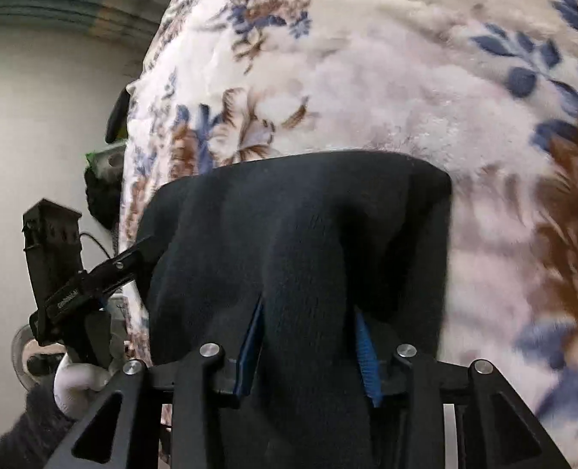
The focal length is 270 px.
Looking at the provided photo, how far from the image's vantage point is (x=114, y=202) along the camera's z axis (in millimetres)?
1211

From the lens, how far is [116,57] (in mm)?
1193

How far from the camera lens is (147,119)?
1.581 ft

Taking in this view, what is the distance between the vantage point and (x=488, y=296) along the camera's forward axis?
118 millimetres

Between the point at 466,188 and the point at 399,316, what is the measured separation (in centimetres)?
8.6

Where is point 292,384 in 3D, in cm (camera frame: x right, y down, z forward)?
(0.0, 5.8, 9.1)

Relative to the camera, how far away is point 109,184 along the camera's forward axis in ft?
3.840

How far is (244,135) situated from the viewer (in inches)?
9.94

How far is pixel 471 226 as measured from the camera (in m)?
0.127

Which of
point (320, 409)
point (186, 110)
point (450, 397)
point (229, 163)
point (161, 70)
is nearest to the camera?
point (450, 397)

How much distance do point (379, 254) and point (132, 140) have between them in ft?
2.201

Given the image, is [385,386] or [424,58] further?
[424,58]

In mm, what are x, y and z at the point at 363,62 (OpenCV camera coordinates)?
(56, -137, 171)

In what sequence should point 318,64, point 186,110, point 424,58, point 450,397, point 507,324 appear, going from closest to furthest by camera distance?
point 450,397 < point 507,324 < point 424,58 < point 318,64 < point 186,110

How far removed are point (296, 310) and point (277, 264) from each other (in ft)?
0.069

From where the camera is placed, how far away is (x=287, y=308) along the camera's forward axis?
101mm

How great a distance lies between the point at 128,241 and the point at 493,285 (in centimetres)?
60.2

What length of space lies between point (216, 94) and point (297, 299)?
293 millimetres

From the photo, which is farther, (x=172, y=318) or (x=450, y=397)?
(x=172, y=318)

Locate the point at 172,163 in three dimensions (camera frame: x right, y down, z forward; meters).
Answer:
(-0.171, -0.102, 0.350)

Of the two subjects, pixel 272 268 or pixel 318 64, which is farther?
pixel 318 64

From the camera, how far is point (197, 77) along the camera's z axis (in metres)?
0.335

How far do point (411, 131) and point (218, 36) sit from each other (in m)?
0.344
